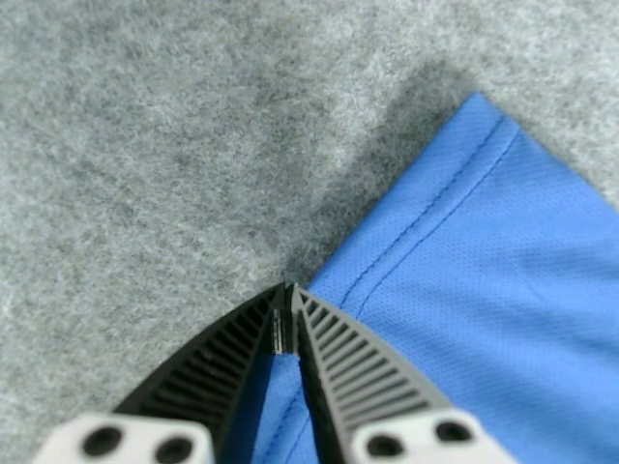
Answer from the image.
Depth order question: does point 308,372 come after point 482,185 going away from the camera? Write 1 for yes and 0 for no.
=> 0
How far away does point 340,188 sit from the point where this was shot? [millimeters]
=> I'd say 148 mm.
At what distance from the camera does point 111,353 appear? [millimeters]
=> I'd say 154 mm.
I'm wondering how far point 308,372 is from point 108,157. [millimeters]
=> Approximately 95 mm.
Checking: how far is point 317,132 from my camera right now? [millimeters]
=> Looks like 145 mm.
